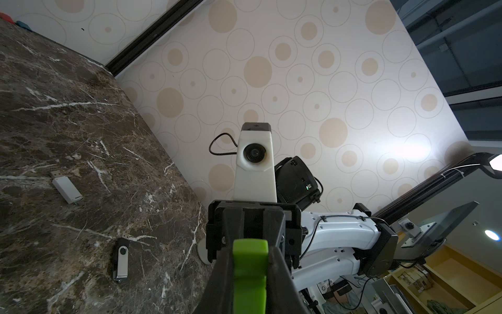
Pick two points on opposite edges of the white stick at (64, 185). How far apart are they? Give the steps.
Physical size ~ 5.9 cm
Opposite edges: (53, 171), (76, 201)
Size in the image = sqrt((76 - 53)**2 + (201 - 171)**2) = 38 px
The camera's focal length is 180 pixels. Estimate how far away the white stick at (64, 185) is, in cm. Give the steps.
Distance from the camera = focal length * physical size / size in the image = 180 * 5.9 / 38 = 27.9 cm
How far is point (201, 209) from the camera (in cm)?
61.8
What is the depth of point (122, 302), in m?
0.257
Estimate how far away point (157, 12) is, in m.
0.606
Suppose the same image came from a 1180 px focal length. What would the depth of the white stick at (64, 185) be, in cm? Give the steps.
Distance from the camera = focal length * physical size / size in the image = 1180 * 5.9 / 38 = 183.2 cm
